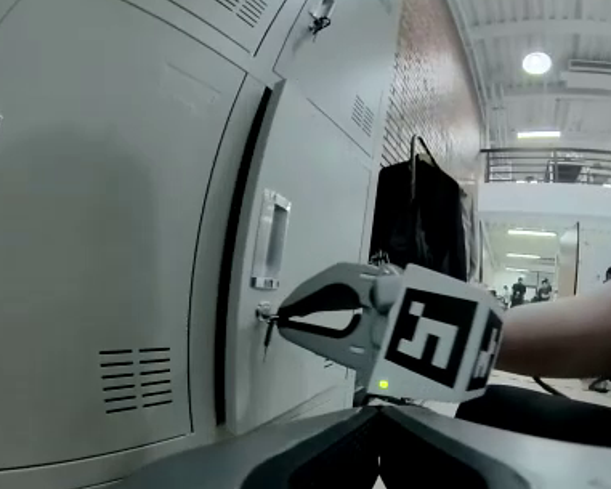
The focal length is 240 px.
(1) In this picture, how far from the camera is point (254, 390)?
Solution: 0.267 m
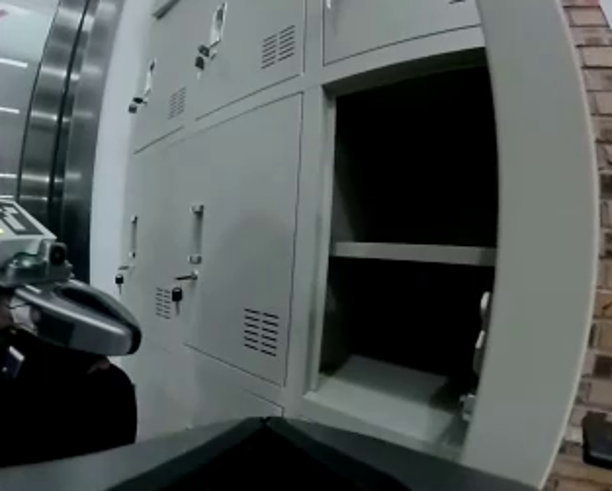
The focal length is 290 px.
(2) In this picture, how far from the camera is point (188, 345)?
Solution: 0.517 m
